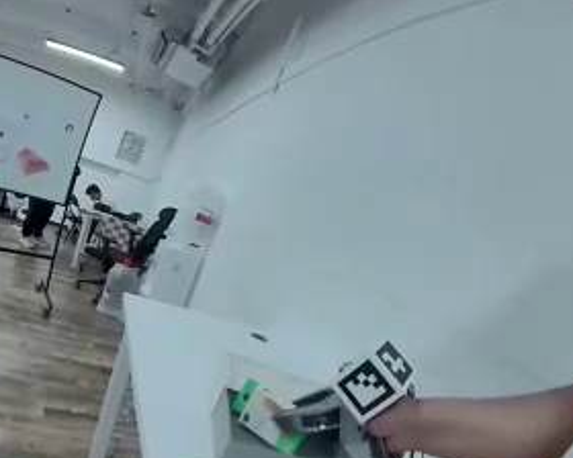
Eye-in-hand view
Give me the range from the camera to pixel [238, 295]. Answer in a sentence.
Pixel [238, 295] lies at roughly 151.2 cm from the camera.
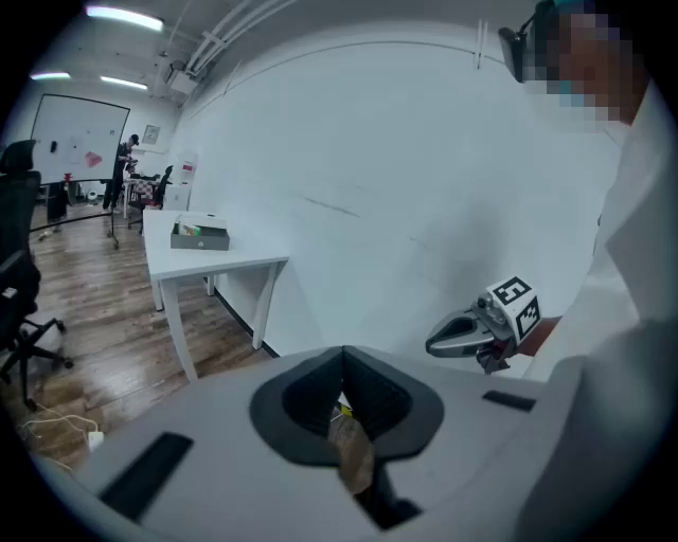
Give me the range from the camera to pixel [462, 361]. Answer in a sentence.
Pixel [462, 361] lies at roughly 52.4 cm from the camera.
